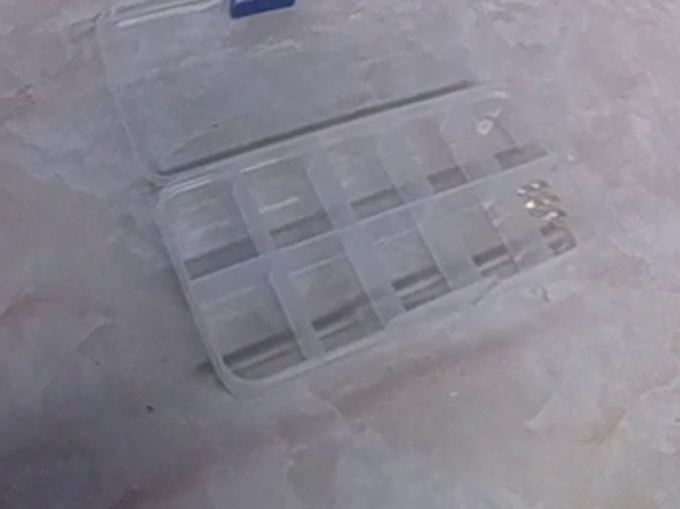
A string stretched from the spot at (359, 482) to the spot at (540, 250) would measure 9.7 cm.
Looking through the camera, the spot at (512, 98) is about 25.1 cm away.
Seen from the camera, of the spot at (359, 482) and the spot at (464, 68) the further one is the spot at (464, 68).
